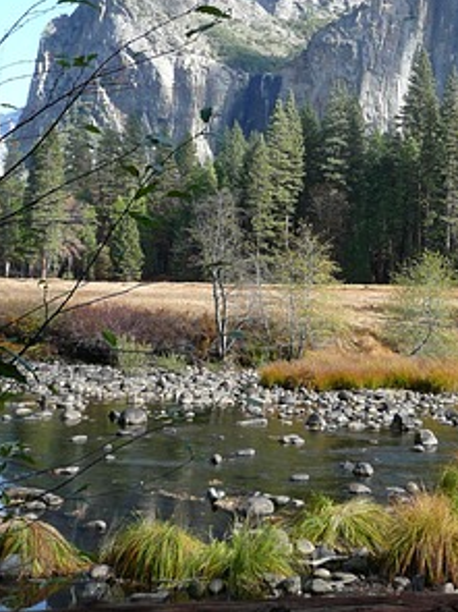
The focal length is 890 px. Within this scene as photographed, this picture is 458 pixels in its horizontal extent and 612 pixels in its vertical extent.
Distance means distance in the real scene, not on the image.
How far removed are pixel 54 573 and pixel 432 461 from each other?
6807mm

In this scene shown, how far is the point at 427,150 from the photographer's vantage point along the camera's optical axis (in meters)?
50.0

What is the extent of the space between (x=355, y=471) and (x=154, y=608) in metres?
8.07

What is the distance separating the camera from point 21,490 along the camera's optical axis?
421 inches

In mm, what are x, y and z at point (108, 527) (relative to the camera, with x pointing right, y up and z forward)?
(-1179, -2171, 9316)

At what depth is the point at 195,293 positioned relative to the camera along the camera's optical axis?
38880 millimetres

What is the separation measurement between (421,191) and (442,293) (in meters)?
25.3

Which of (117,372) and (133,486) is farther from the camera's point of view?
(117,372)

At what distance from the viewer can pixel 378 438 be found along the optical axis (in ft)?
50.1

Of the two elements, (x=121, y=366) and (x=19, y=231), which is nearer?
(x=19, y=231)

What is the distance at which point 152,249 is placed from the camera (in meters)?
59.7

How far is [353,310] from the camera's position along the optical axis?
32.8 metres

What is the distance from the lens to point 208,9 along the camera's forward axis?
1.75 m

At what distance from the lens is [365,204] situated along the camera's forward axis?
55520 mm

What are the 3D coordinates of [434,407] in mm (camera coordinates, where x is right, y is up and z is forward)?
(4366, -2128, 19011)

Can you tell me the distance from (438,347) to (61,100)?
25607mm

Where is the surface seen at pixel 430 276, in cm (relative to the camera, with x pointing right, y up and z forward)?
(606, 88, 2646)

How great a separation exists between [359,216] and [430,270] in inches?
1164

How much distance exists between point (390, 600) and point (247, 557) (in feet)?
10.4

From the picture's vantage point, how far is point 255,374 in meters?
24.1

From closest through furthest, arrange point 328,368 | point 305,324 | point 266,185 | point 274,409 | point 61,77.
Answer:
1. point 61,77
2. point 274,409
3. point 328,368
4. point 305,324
5. point 266,185

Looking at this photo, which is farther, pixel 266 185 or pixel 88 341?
pixel 266 185

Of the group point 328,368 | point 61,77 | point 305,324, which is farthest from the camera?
point 305,324
